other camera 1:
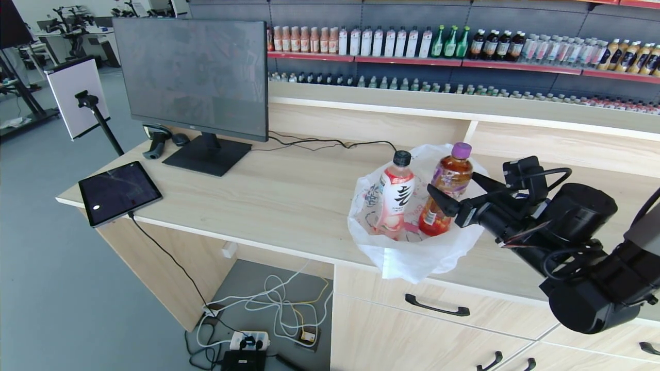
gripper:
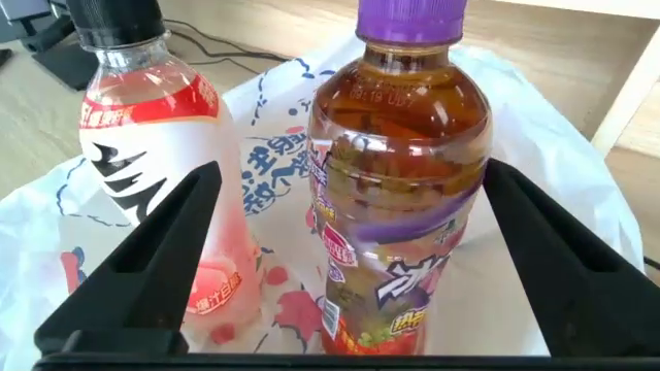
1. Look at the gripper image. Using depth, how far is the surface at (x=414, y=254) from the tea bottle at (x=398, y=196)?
Just about 0.026 metres.
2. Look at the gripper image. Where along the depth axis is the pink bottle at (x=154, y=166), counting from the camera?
Approximately 0.127 metres.
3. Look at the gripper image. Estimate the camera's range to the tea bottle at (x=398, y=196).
Estimated at 0.092 metres.
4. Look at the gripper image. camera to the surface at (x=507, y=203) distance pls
Estimated at 0.107 metres.
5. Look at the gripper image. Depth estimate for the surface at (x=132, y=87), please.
Roughly 0.118 metres from the viewpoint.
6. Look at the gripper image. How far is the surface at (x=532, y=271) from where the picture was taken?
Around 0.093 metres.
